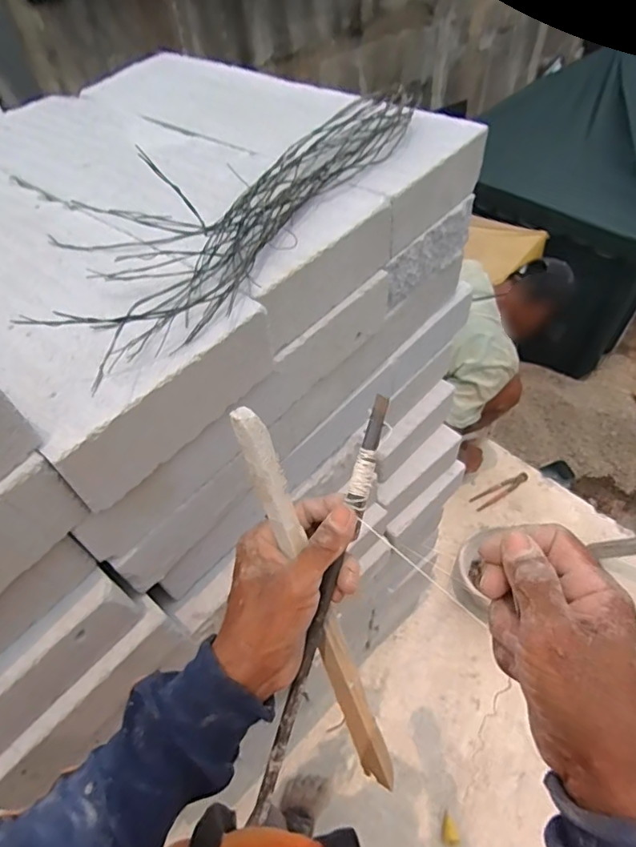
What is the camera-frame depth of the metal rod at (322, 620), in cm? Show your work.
Opposite edges: (254, 416), (267, 814)
Real size across the view ≈ 27.9 cm
Apparent size = √((267 - 254)² + (814 - 416)²) = 398 px
Focal length ≈ 500 px
Distance = focal length · real size / apparent size = 500 · 27.9 / 398 = 35.1 cm
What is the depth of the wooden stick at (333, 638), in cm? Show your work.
Opposite edges: (241, 406), (384, 786)
Real size across the view ≈ 30.0 cm
Apparent size = √((384 - 241)² + (786 - 406)²) = 406 px
Distance = focal length · real size / apparent size = 500 · 30.0 / 406 = 36.9 cm
